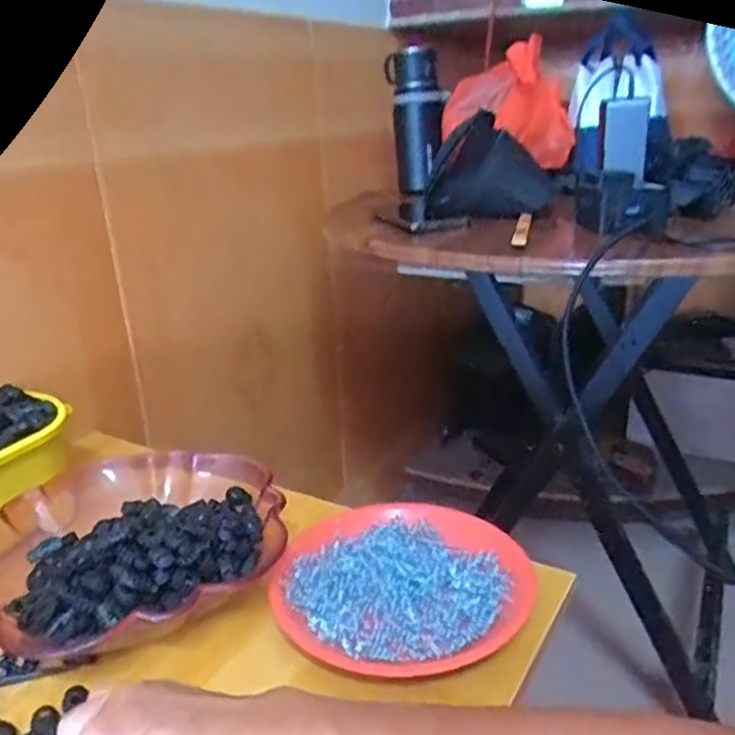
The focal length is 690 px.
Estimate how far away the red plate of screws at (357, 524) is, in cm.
53.8
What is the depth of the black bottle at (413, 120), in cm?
122.5
